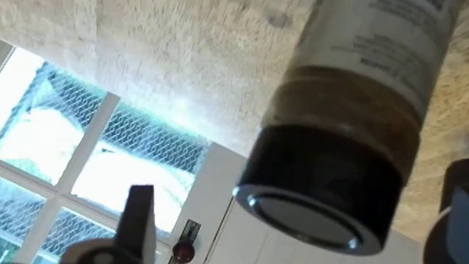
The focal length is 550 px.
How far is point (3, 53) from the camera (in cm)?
180.2
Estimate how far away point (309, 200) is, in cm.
14.0
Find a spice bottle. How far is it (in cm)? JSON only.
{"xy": [371, 28], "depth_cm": 15.4}
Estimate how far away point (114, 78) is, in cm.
41.0
